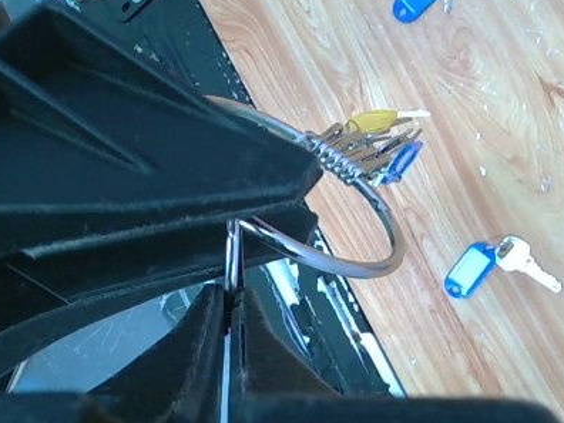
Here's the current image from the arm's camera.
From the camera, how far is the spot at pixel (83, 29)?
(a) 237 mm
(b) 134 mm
(b) 134 mm

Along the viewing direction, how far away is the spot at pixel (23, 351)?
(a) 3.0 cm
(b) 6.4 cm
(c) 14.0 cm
(c) 14.0 cm

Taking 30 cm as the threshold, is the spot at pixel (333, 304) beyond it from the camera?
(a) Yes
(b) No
(a) Yes

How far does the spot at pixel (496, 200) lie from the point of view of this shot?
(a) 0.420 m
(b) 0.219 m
(a) 0.420 m

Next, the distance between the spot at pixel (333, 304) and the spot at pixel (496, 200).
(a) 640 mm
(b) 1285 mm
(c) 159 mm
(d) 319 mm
(c) 159 mm

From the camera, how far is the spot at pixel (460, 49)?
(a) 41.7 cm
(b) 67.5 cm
(a) 41.7 cm

